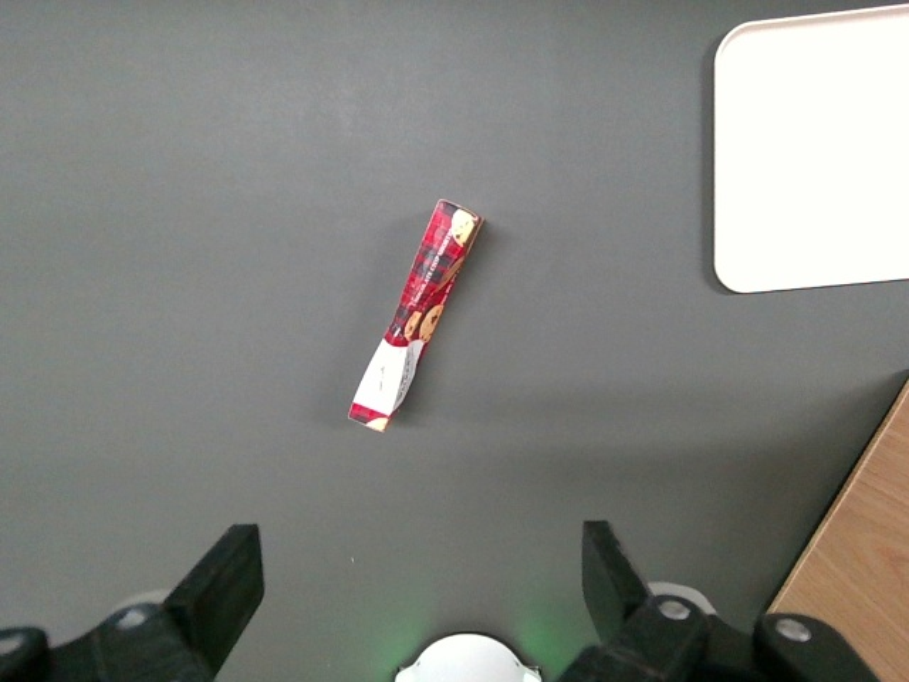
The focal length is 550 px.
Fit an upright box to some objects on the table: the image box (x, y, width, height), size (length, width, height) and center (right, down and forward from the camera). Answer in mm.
1. red snack box: [348, 200, 135, 232]; [230, 45, 86]; [-39, -26, 567] mm

